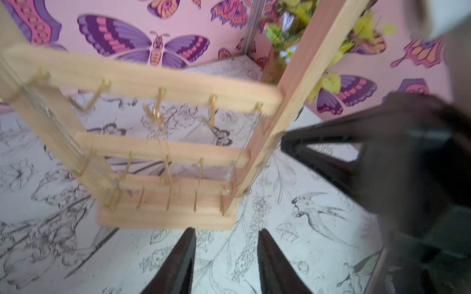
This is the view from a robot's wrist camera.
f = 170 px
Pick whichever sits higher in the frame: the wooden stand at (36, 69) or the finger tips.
The wooden stand at (36, 69).
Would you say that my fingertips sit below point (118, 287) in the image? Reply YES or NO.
NO.
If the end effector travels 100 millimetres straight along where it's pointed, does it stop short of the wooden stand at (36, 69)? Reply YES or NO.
NO.
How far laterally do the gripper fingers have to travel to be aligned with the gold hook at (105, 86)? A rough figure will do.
Left by 89 millimetres.
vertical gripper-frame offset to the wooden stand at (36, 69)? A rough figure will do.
Up by 80 millimetres.
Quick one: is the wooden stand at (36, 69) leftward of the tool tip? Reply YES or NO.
YES.
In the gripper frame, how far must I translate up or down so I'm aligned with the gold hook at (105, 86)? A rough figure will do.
Up by 69 millimetres.
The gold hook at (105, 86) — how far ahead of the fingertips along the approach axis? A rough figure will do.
63 millimetres.
